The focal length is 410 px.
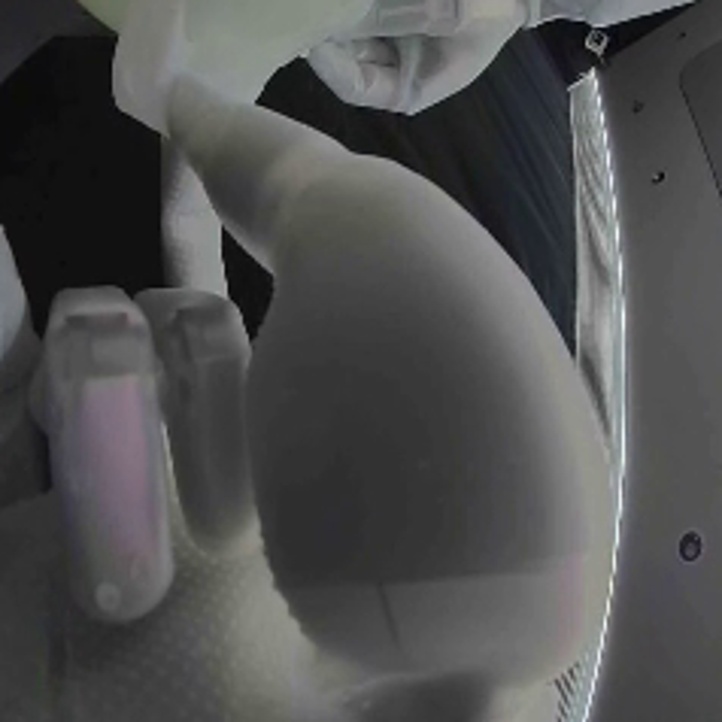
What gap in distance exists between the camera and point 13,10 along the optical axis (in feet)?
0.458

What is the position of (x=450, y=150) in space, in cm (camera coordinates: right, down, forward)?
(29.2, -50.3, 118.9)

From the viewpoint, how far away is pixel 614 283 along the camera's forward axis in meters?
1.686

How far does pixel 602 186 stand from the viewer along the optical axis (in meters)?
1.950

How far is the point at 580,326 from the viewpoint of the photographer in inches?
67.39

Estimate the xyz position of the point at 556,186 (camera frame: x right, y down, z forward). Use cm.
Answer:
(97.2, -62.0, 182.7)

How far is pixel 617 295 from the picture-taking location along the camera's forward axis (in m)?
1.648

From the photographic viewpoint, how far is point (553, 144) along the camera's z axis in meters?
1.926

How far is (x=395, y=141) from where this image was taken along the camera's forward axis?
100.8 centimetres

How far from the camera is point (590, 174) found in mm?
2039

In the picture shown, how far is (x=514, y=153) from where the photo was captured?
5.011 ft

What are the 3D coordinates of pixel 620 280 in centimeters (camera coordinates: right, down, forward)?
(116.5, -22.6, 166.4)
